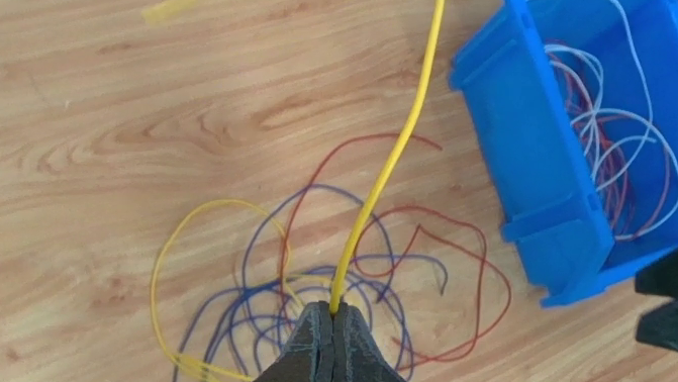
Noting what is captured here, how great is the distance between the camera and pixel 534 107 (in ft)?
1.584

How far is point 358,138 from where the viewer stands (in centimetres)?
53.0

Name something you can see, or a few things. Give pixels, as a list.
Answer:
- yellow cable (425, 67)

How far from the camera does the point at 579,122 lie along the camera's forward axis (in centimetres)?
58.6

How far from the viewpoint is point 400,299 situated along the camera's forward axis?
1.656ft

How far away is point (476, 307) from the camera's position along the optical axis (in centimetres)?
52.3

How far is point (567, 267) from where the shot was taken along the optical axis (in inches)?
19.19

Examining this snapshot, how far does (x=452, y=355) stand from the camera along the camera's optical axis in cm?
50.6

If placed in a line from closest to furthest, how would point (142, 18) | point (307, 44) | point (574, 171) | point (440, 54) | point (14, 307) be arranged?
1. point (14, 307)
2. point (574, 171)
3. point (142, 18)
4. point (307, 44)
5. point (440, 54)

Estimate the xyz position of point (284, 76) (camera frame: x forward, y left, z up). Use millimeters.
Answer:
(523, 43, 89)

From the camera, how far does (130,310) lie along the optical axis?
0.441 metres

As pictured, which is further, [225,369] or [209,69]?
[209,69]

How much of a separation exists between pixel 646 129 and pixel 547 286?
0.536ft

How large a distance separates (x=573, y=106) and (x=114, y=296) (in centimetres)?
41.6

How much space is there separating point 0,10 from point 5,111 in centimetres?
7.5

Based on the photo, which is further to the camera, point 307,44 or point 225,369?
point 307,44

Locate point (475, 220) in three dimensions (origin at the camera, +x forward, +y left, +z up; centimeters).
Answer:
(54.3, -11.3, -2.5)

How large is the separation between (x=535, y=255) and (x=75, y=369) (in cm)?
35.1
